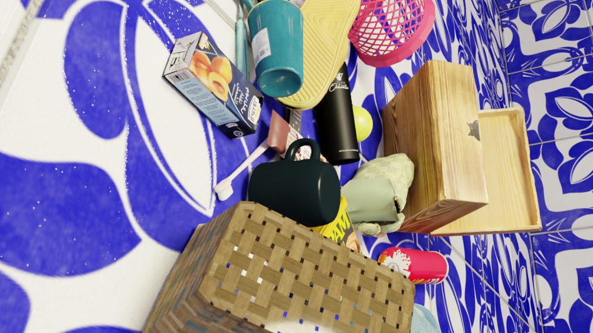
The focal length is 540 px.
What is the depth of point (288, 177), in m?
0.66
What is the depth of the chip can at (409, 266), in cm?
107.0
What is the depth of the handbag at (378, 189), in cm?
94.3
